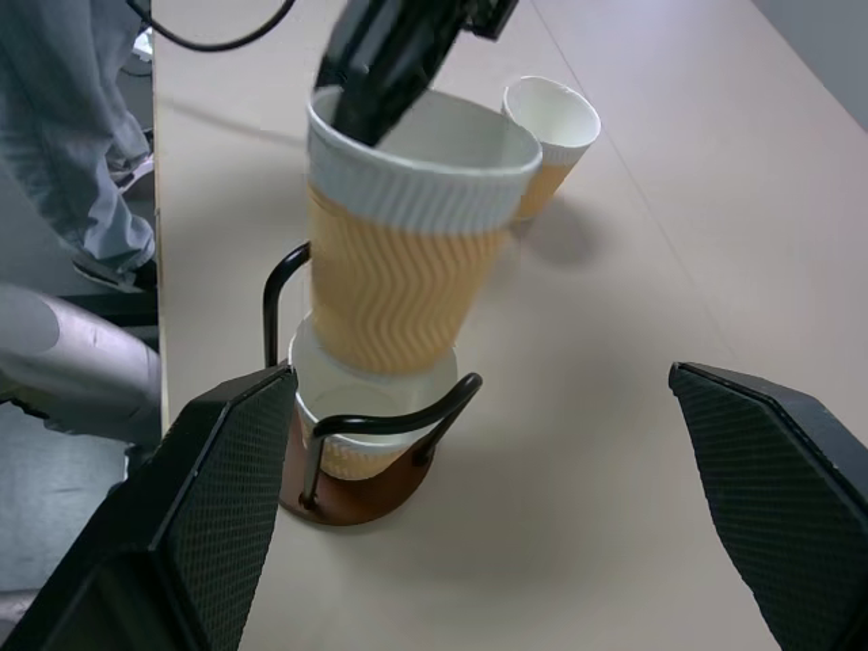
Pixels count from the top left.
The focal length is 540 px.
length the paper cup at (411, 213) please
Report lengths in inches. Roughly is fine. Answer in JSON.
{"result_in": 4}

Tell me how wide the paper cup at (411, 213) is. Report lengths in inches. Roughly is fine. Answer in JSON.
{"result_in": 2}

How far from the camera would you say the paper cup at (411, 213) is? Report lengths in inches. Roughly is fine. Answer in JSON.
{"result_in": 5}

